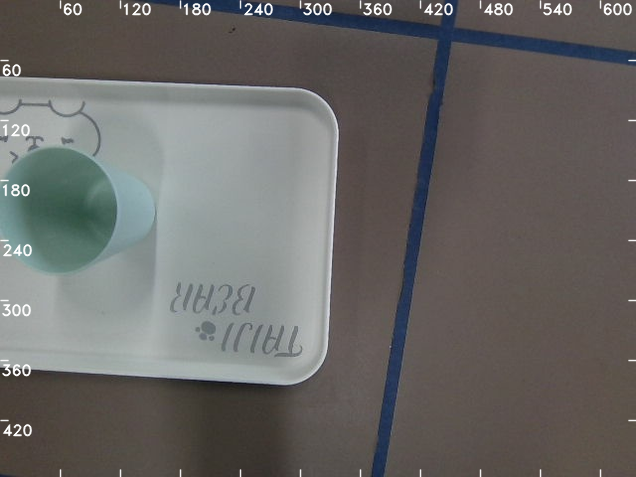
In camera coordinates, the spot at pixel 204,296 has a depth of 359 mm.
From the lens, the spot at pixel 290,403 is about 364 mm away.
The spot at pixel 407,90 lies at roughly 345 mm from the camera.
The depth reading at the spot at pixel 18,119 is 352 mm.
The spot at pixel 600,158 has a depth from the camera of 345 mm.
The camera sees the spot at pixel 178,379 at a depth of 364 mm.
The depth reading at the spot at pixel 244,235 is 355 mm.
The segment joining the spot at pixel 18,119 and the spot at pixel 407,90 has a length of 298 mm.
